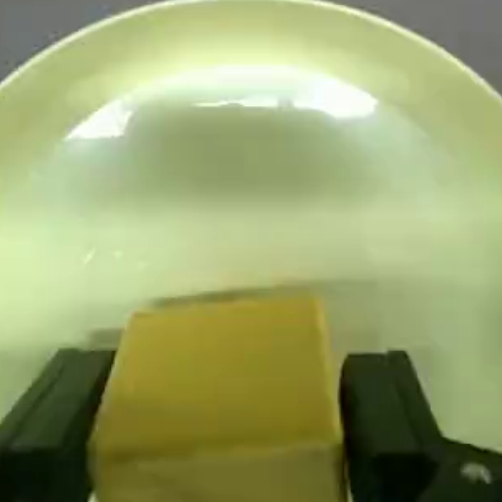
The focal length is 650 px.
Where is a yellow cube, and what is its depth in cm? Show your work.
Location: (216, 398)
Endpoints: (93, 427), (341, 427)
Size in pixels = 341 - 93 = 248 px
Physical size ≈ 4.5 cm
Depth = focal length × physical size / size in pixels = 650 × 4.5 / 248 = 11.8 cm
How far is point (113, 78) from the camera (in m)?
0.169
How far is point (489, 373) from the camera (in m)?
0.180
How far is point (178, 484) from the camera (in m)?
0.113
